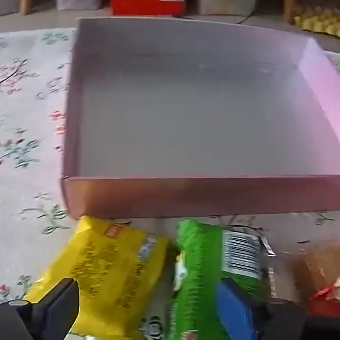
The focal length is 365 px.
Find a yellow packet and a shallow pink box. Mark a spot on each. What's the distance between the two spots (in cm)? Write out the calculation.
Yellow packet: pixel (111, 265), depth ≈ 18.7 cm
Shallow pink box: pixel (336, 104), depth ≈ 30.9 cm
Offset across the image ≈ 23.8 cm
Depth offset = 30.9 - 18.7 = 12.2 cm
Straight-line distance = √(offset across the image² + depth offset²) = √(23.8² + 12.2²) = 26.7 cm
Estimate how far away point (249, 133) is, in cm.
30.1
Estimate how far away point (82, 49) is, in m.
0.323
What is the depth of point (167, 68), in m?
0.340
